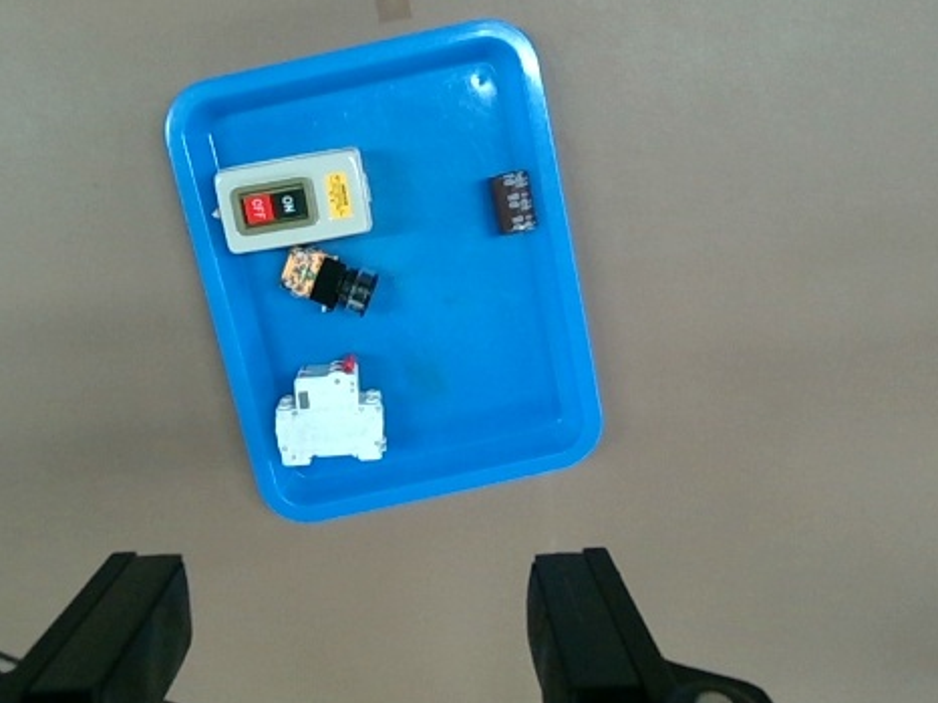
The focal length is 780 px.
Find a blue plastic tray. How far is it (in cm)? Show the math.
Position in the image: (552, 391)
Edge pixels: (341, 51), (437, 494)
Size in pixels = sqrt((437 - 341)^2 + (494 - 51)^2) = 453 px
Real size: about 33.2 cm
Depth = focal length * real size / size in pixels = 780 * 33.2 / 453 = 57.2 cm
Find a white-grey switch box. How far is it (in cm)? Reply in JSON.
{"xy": [288, 200], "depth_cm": 52.3}
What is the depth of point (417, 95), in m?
0.562
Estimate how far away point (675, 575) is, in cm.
64.3
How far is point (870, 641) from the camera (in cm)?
66.1
